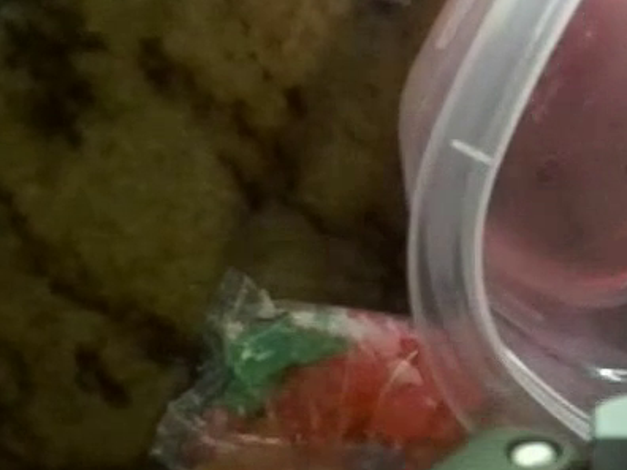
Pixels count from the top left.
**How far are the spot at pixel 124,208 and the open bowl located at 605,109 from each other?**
12.3 cm.

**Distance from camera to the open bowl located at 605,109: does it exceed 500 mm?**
Nope.

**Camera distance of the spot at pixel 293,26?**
27.4 cm.

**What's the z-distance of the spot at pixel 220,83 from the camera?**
27.1 cm.

